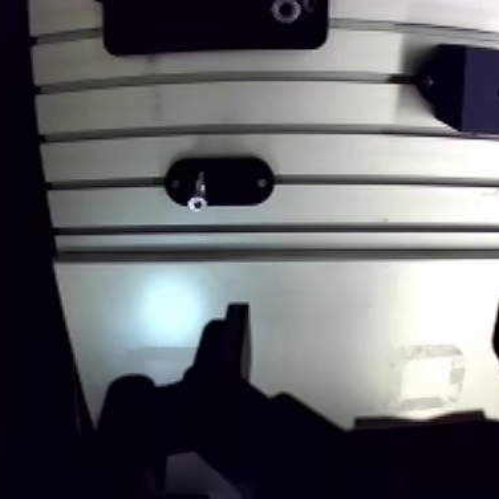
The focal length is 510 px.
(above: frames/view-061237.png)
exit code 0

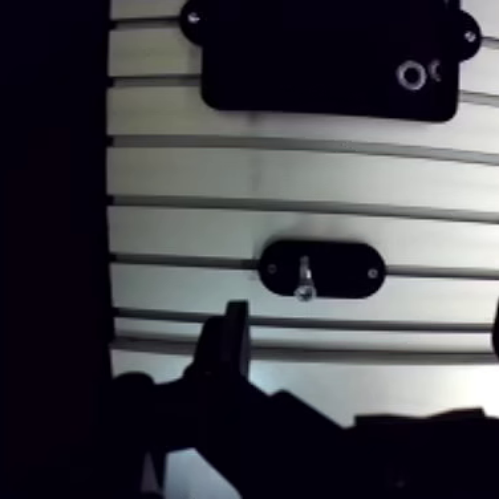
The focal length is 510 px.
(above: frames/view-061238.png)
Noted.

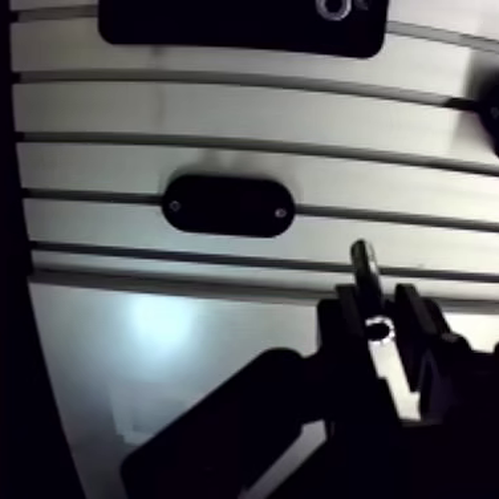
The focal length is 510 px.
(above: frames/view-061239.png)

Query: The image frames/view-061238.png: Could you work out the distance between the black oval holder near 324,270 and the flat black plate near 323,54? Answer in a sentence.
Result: The vector from the black oval holder near 324,270 to the flat black plate near 323,54 has a length of 17.1 centimeters.
